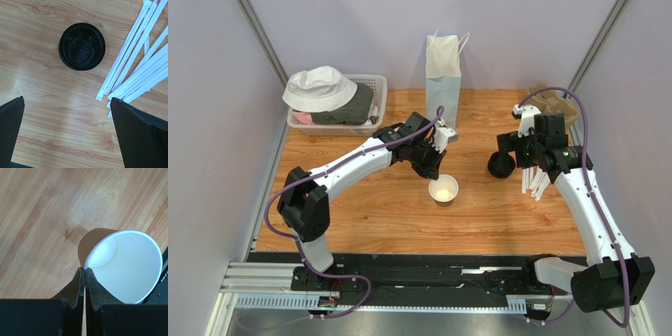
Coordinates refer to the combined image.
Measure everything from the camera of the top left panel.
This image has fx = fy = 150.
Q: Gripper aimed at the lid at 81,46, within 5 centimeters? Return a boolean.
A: false
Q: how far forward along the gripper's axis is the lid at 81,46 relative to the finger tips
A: 16.6 centimeters
